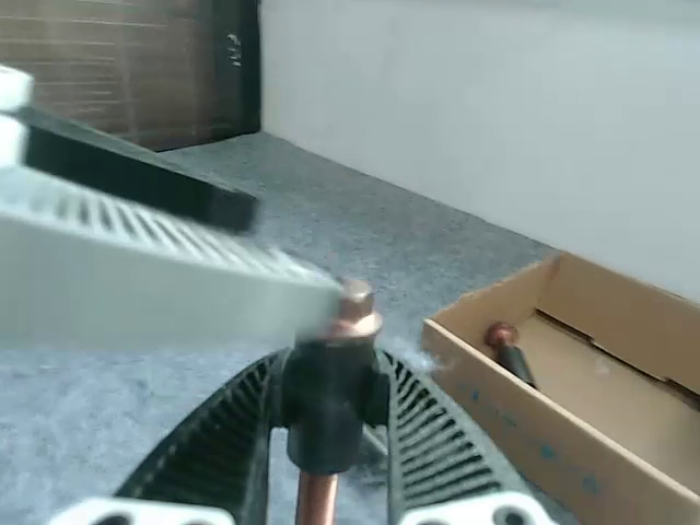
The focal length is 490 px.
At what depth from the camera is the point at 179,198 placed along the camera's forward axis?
125mm

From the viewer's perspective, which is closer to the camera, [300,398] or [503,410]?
[300,398]

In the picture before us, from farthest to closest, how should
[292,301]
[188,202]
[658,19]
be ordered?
[658,19]
[188,202]
[292,301]

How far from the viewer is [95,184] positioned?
0.117 m

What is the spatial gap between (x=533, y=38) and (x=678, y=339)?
29.4cm

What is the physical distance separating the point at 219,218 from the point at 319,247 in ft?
1.085

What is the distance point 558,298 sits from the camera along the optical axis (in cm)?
37.0

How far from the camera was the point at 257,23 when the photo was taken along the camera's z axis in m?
0.703

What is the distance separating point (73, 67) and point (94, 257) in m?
0.636

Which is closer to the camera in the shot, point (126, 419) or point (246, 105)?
point (126, 419)

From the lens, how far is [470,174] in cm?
54.1

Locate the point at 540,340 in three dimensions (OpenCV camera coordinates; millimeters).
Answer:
(128, 56, 354)

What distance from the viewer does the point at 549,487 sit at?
24.4cm

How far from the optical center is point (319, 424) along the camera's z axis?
0.107m

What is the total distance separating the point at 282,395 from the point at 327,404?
0.012 meters

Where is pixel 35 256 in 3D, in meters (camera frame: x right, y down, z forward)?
(-0.041, -0.001, 0.062)

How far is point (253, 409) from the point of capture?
0.098 m
